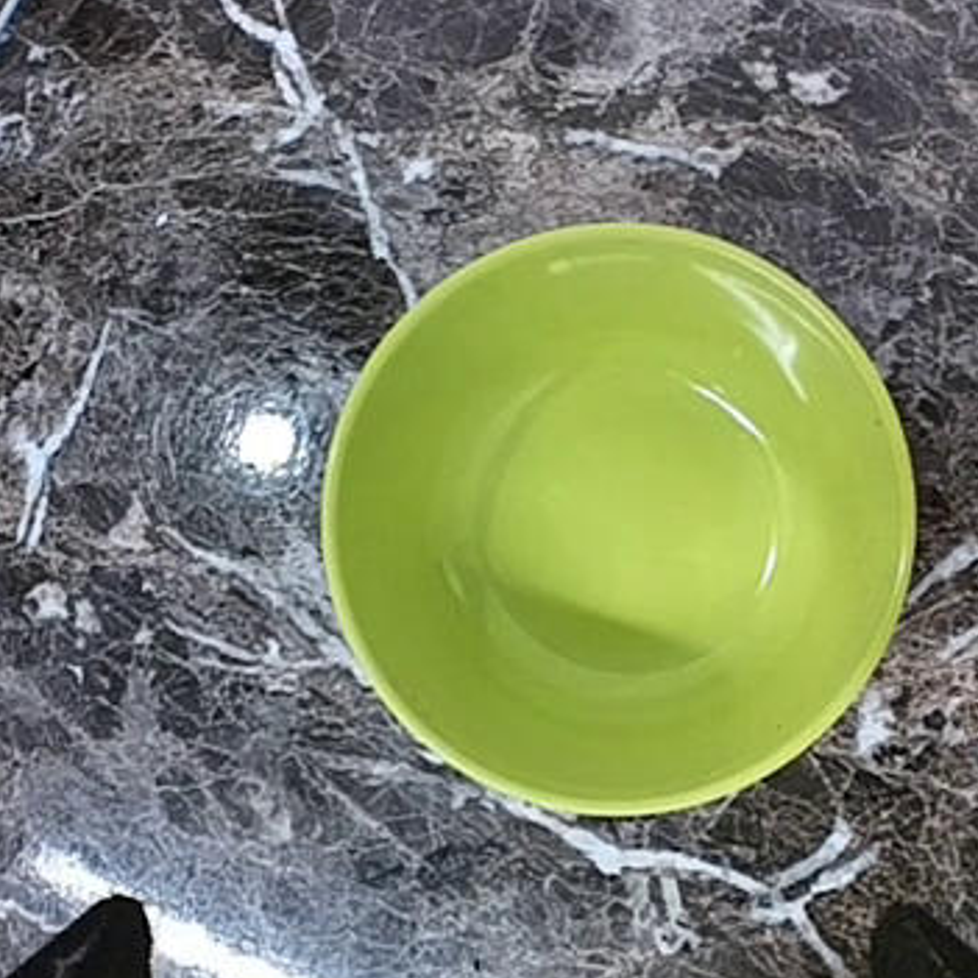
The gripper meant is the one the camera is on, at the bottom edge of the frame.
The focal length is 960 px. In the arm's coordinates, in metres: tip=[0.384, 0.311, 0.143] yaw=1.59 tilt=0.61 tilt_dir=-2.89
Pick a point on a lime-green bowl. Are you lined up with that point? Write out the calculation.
Lime-green bowl: at (617, 508)
Where the gripper would land if lowered vertically: (579, 823)
Error right in the image ≈ 0.005 m
Error up in the image ≈ 0.063 m
Image right, in the arm's axes = (cos(yaw), sin(yaw)) = (cos(1.59), sin(1.59)) = (-0.019, 1.000)
Image up, in the arm's axes = (-sin(yaw), cos(yaw)) = (-1.000, -0.019)
Move = error right × image right + error up × image up = 0.005 × (-0.019, 1.000) + 0.063 × (-1.000, -0.019) = (-0.063, 0.004) m
New position = tip + move = (0.384, 0.311) + (-0.063, 0.004) = (0.321, 0.315) m
Distance to move = √((-0.063)² + 0.004²) = 0.063 m
Lined up (within 0.02 m)? 0.063 ≥ 0.02, so no
